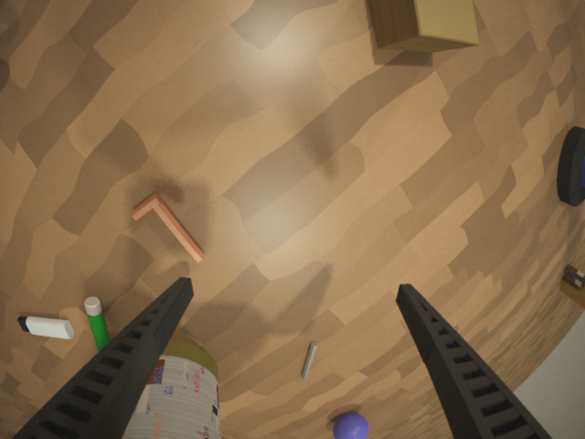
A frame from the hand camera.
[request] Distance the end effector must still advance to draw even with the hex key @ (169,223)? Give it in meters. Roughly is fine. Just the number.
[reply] 0.04
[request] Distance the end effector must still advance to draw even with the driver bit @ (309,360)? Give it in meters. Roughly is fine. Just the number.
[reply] 0.06
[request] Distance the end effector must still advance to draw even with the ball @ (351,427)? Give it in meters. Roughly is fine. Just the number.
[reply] 0.06
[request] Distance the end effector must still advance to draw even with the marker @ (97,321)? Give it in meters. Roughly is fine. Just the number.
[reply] 0.02
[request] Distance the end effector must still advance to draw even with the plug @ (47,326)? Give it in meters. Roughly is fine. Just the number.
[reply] 0.01
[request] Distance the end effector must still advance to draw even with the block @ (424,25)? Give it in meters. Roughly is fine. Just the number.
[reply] 0.03
